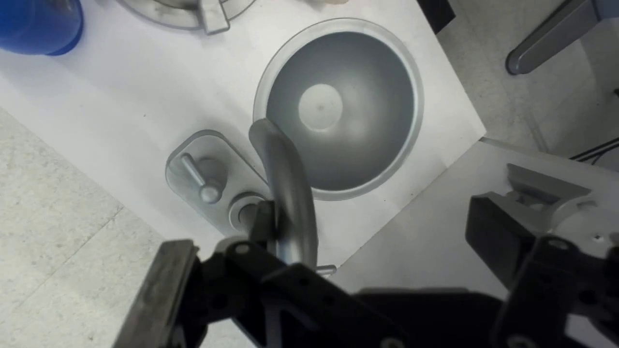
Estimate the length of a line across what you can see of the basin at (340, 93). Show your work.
Real size ≈ 15.5 cm
Edges: (294, 36), (396, 170)
Size in pixels = √((396 − 294)² + (170 − 36)²) = 168 px
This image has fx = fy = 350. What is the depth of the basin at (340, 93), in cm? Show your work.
Distance = focal length × real size ÷ size in pixels = 350 × 15.5 ÷ 168 = 32.3 cm
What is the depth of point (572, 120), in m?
1.040
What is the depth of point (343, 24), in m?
0.297
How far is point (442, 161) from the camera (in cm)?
36.7
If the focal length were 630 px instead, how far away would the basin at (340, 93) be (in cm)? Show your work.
Distance = focal length × real size ÷ size in pixels = 630 × 15.5 ÷ 168 = 58.1 cm
